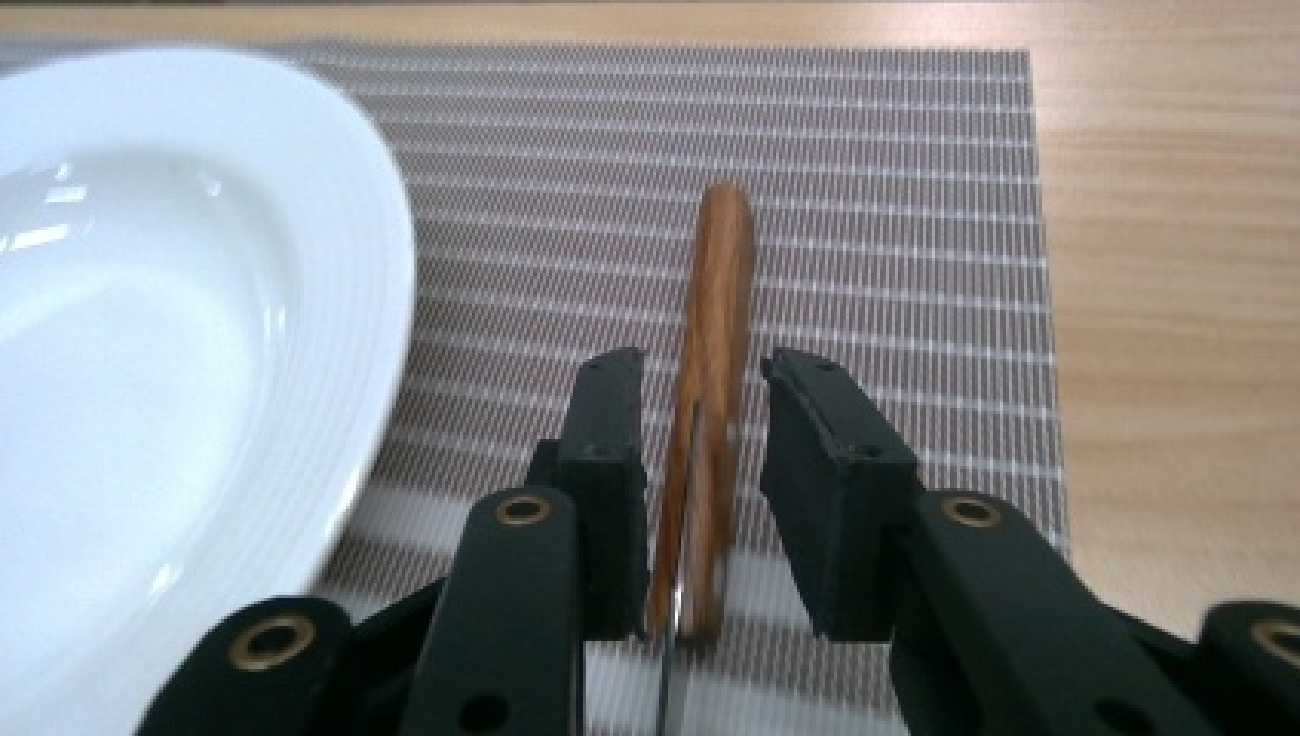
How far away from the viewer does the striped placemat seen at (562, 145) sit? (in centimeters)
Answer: 18.9 centimeters
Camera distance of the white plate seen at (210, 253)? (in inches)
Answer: 6.7 inches
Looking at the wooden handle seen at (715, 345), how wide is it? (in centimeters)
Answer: 1.1 centimeters
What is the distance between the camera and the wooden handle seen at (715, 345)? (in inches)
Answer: 4.9 inches
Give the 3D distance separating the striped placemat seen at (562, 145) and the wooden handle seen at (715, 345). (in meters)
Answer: 0.095 meters
